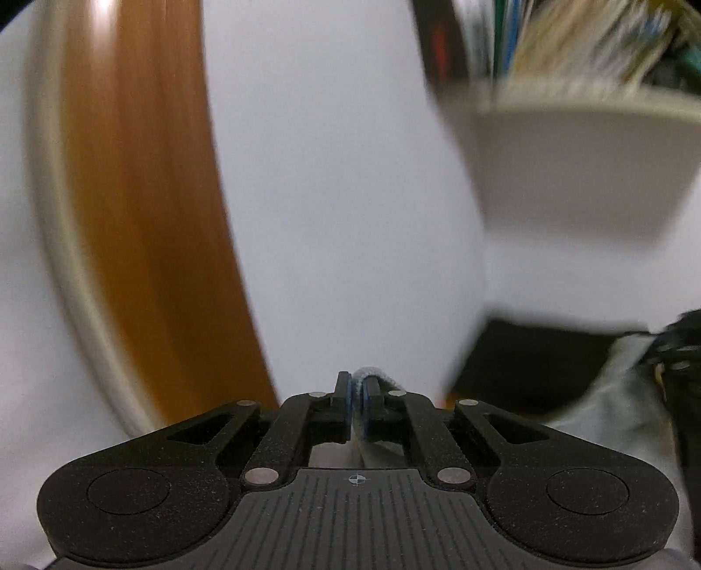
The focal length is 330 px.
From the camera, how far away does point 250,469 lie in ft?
0.201

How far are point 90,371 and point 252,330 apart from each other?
12.3 cm

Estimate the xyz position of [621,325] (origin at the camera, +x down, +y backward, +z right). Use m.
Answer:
(0.055, -0.525, 0.562)

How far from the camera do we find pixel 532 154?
1.726 feet

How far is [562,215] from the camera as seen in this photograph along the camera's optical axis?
0.544 meters

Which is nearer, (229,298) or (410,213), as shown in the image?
(229,298)

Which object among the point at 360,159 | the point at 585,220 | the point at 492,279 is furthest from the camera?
the point at 492,279

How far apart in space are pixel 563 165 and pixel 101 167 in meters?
0.681

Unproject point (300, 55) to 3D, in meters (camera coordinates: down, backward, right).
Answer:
(-0.187, -0.198, -0.043)

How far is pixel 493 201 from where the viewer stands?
602 mm

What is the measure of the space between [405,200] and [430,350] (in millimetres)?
214

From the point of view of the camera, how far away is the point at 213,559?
35 millimetres

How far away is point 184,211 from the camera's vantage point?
14.5 cm

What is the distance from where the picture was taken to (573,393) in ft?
1.346

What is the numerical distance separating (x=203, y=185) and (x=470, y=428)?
6.36 inches

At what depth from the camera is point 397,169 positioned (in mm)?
326

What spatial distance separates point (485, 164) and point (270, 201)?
1.744 ft

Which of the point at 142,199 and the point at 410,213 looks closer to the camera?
the point at 142,199

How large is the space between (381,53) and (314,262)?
9.59 inches

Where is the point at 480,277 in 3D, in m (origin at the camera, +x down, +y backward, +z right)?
(-0.043, -0.615, 0.244)

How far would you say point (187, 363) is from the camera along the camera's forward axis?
0.520 feet

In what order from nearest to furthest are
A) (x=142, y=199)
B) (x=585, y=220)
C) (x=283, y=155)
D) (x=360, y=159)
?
(x=142, y=199) → (x=283, y=155) → (x=360, y=159) → (x=585, y=220)

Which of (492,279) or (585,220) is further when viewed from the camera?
(492,279)
